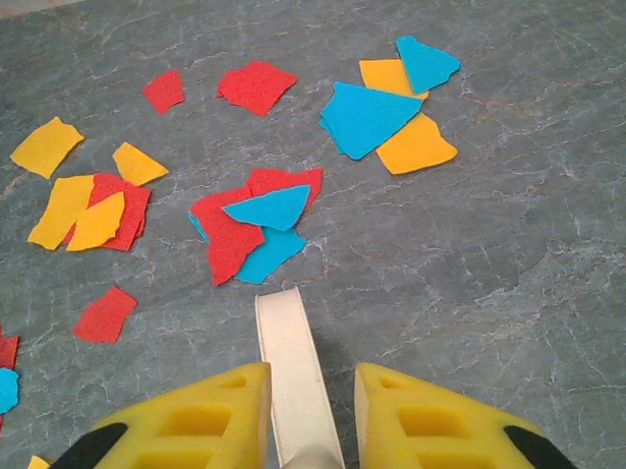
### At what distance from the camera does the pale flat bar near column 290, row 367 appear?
0.161 m.

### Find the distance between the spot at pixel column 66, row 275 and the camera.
0.326 m.

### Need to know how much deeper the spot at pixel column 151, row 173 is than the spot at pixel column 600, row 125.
0.065 m.

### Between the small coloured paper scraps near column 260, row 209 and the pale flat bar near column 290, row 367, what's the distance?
0.170 m.

